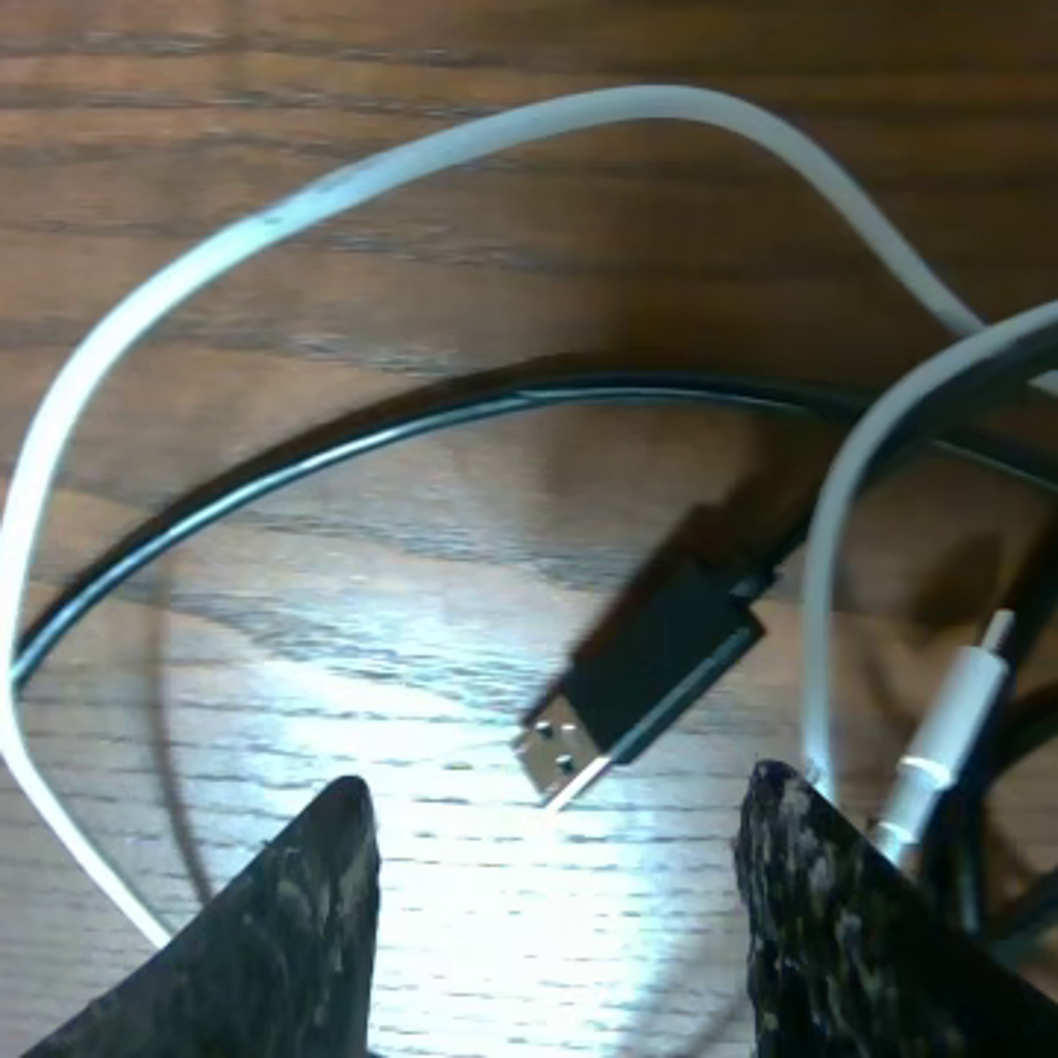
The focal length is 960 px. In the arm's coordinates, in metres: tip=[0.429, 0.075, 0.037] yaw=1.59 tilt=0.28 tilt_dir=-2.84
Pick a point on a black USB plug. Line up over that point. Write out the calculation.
Black USB plug: at (636, 674)
Spot straight below the gripper: (562, 716)
Gap right in the picture ≈ 0.010 m
Gap up in the picture ≈ 0.009 m
Picture right, in the arm's axes = (cos(yaw), sin(yaw)) = (cos(1.59), sin(1.59)) = (-0.019, 1.000)
Picture up, in the arm's axes = (-sin(yaw), cos(yaw)) = (-1.000, -0.019)
Move = gap right × picture right + gap up × picture up = 0.010 × (-0.019, 1.000) + 0.009 × (-1.000, -0.019) = (-0.009, 0.010) m
Goal = tip + move = (0.429, 0.075) + (-0.009, 0.010) = (0.420, 0.085) m
Length of the move = √((-0.009)² + 0.010²) = 0.013 m
Already lined up (within 0.02 m)? 0.013 < 0.02, so yes
